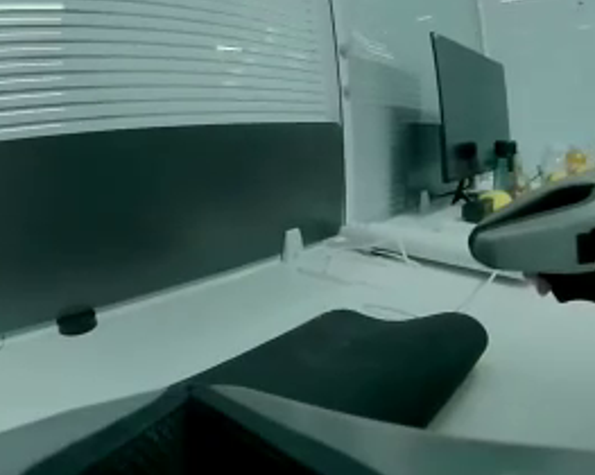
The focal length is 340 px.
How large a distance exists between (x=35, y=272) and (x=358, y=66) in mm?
798

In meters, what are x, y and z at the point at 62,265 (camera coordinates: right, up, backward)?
(-0.288, -0.039, -0.358)

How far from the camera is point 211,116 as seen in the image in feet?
1.710

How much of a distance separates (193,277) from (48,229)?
9.15 inches

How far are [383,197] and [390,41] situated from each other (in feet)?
1.396

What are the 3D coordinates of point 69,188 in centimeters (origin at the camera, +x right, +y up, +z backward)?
(-27.1, 6.0, -34.8)

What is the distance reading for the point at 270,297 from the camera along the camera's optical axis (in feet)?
1.628

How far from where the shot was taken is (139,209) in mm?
423

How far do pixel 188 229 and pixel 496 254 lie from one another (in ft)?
1.284

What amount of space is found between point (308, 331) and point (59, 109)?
0.420 meters

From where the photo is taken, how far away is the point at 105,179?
38.0cm

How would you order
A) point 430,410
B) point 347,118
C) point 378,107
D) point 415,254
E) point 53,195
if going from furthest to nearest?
point 378,107 → point 347,118 → point 415,254 → point 53,195 → point 430,410

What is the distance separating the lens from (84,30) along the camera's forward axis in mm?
351

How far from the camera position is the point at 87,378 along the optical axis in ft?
0.948

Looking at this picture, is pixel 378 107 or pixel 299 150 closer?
pixel 299 150

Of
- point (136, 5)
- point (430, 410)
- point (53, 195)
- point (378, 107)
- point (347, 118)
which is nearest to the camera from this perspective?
point (430, 410)

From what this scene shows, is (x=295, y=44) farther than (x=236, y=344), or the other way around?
(x=295, y=44)

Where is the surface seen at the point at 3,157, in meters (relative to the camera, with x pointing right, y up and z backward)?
(-0.322, 0.092, -0.282)

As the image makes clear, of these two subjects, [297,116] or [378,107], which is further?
[378,107]

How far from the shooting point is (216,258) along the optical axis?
535mm

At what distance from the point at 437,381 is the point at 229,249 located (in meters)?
0.366

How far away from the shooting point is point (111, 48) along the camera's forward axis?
384 millimetres

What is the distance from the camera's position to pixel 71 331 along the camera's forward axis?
0.359m
